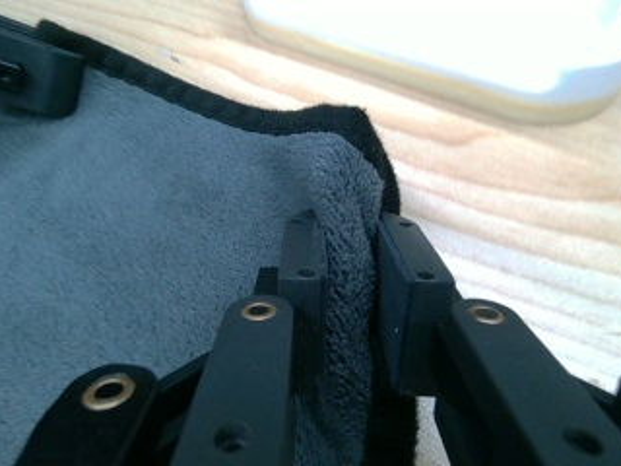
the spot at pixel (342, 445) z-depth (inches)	3.2
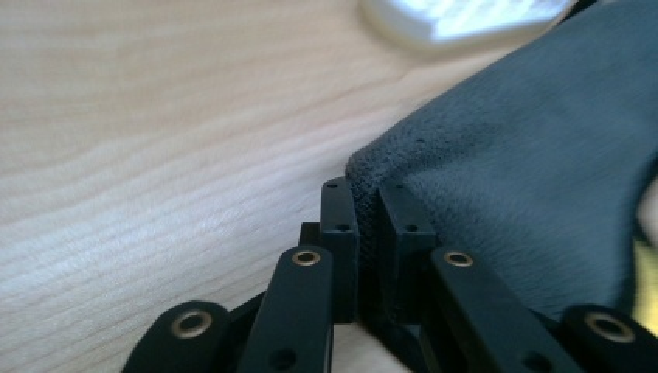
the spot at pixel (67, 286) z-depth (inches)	4.2
